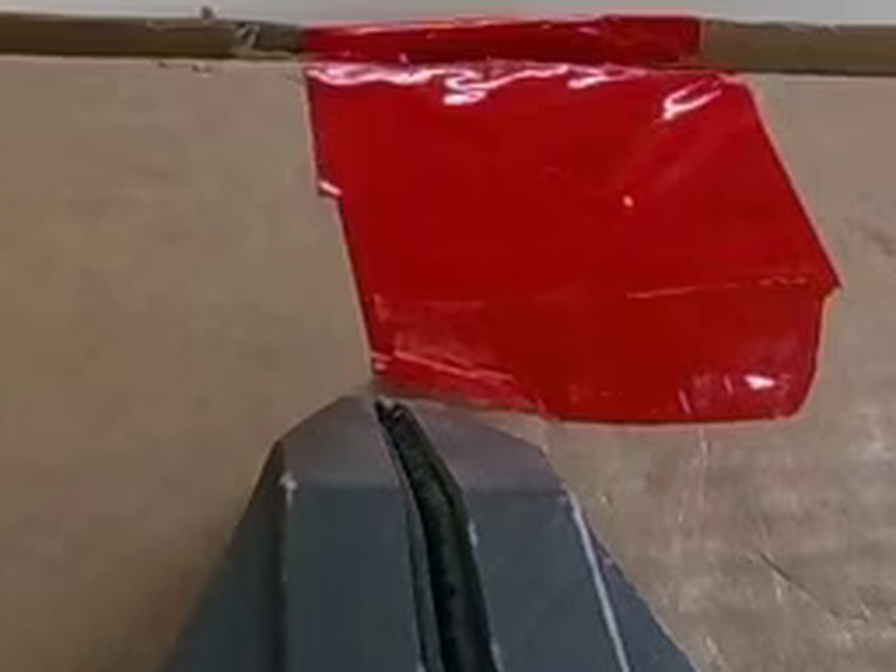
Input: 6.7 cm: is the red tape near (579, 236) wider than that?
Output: no
